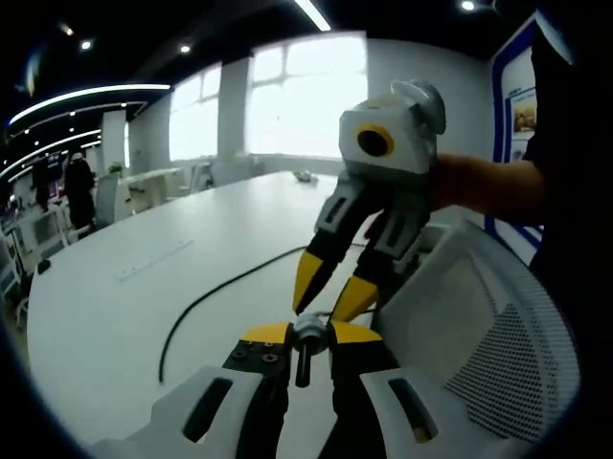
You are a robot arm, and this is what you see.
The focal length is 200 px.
**Question:** Estimate the distance from the camera to the point at (x=283, y=114).
[A] 4.74 metres
[B] 1.62 metres
[C] 2.32 metres
[D] 3.32 metres
**Answer:** C

**Question:** Tell which is farther away: the point at (x=208, y=207) or the point at (x=351, y=301).
[A] the point at (x=208, y=207)
[B] the point at (x=351, y=301)
**Answer:** A

**Question:** I need to know: is the point at (x=367, y=152) nearer the camera than the point at (x=306, y=168) is?
[A] Yes
[B] No
**Answer:** A

**Question:** distance from camera to the point at (x=238, y=361)?
[A] 0.06 metres
[B] 0.10 metres
[C] 0.15 metres
[D] 0.23 metres
**Answer:** A

